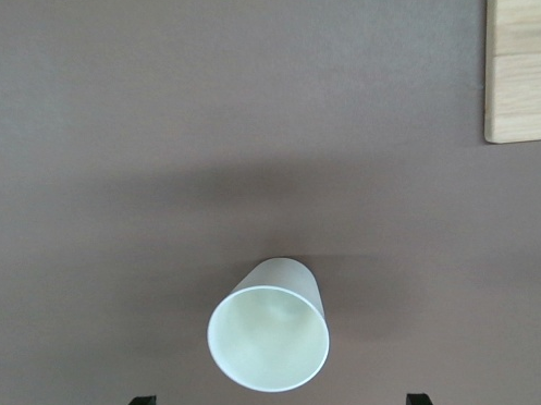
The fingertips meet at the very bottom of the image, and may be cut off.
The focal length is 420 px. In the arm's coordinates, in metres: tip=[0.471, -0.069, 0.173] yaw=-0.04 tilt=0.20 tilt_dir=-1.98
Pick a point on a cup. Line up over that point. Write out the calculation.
Cup: at (269, 306)
Going straight down, the gripper lands at: (302, 292)
Gap right in the picture ≈ -0.032 m
Gap up in the picture ≈ -0.037 m
Picture right, in the arm's axes = (cos(yaw), sin(yaw)) = (cos(-0.04), sin(-0.04)) = (0.999, -0.040)
Picture up, in the arm's axes = (-sin(yaw), cos(yaw)) = (0.040, 0.999)
Move = gap right × picture right + gap up × picture up = -0.032 × (0.999, -0.040) + (-0.037) × (0.040, 0.999) = (-0.033, -0.036) m
New position = tip + move = (0.471, -0.069) + (-0.033, -0.036) = (0.438, -0.105) m
Distance to move = √((-0.033)² + (-0.036)²) = 0.049 m
Lined up already (within 0.02 m)? 0.049 ≥ 0.02, so no
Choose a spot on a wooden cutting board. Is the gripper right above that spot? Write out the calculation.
Wooden cutting board: at (530, 20)
Going straight down, the gripper lands at: (302, 292)
Gap right in the picture ≈ 0.141 m
Gap up in the picture ≈ 0.164 m
Picture right, in the arm's axes = (cos(yaw), sin(yaw)) = (cos(-0.04), sin(-0.04)) = (0.999, -0.040)
Picture up, in the arm's axes = (-sin(yaw), cos(yaw)) = (0.040, 0.999)
Move = gap right × picture right + gap up × picture up = 0.141 × (0.999, -0.040) + 0.164 × (0.040, 0.999) = (0.147, 0.158) m
New position = tip + move = (0.471, -0.069) + (0.147, 0.158) = (0.618, 0.089) m
Distance to move = √(0.147² + 0.158²) = 0.216 m
Lined up (within 0.02 m)? 0.216 ≥ 0.02, so no
